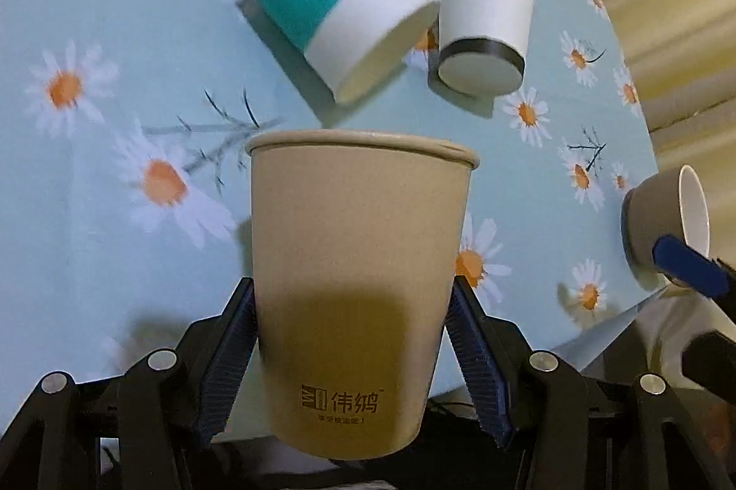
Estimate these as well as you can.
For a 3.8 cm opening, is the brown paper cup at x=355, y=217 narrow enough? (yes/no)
No.
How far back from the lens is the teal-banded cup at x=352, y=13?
15.7 cm.
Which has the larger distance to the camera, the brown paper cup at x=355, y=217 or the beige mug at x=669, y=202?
The beige mug.
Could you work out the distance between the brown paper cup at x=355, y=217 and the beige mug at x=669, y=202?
31.5 cm.
